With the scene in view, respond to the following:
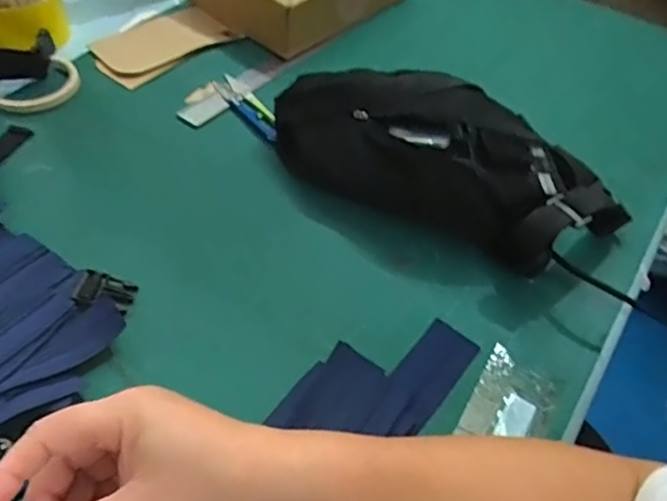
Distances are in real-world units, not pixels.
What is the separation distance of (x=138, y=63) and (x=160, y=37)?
54mm

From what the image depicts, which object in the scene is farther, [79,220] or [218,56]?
[218,56]

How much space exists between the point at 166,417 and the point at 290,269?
217 millimetres

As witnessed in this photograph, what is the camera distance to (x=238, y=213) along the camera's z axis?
524mm

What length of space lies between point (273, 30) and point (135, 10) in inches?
7.36

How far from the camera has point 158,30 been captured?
693 mm

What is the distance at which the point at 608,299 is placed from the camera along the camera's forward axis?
0.46 meters

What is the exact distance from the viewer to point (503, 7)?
3.496ft

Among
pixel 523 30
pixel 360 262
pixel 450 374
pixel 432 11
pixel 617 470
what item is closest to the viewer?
pixel 617 470

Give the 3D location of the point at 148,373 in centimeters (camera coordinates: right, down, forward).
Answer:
(-12.9, 8.6, 42.0)

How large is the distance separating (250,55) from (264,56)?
0.02 m

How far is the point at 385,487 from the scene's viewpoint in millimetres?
289

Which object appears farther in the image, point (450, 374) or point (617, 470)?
point (450, 374)

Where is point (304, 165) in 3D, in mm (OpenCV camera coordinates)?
(-26, -76, 538)

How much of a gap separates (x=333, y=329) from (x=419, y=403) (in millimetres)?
82

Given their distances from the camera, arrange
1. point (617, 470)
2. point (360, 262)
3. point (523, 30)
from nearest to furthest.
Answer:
point (617, 470)
point (360, 262)
point (523, 30)

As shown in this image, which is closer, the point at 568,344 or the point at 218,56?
the point at 568,344

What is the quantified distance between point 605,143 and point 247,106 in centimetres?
61.7

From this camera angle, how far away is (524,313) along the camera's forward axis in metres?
0.47

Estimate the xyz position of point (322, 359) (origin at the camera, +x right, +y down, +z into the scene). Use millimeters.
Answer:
(-8, 79, 440)

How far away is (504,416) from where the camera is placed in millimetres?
422

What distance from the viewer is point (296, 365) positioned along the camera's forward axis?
0.44 m

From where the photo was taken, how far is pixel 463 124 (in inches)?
19.78
